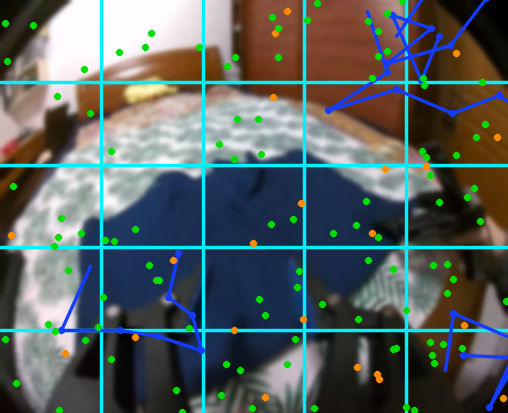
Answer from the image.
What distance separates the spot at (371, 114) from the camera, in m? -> 0.693 meters.
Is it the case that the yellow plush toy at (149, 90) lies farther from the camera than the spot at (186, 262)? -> Yes.
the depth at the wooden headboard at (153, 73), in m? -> 1.261 meters.
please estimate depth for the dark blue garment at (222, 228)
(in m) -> 0.271 meters.
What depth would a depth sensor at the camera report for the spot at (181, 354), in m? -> 0.137 meters.
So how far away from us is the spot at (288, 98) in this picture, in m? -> 1.123 meters.
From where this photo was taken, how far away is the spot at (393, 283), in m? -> 0.182 meters.
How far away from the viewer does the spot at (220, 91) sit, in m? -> 1.430 meters.
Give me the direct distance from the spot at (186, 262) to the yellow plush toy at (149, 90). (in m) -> 1.622 meters.
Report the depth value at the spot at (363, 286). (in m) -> 0.189 meters.
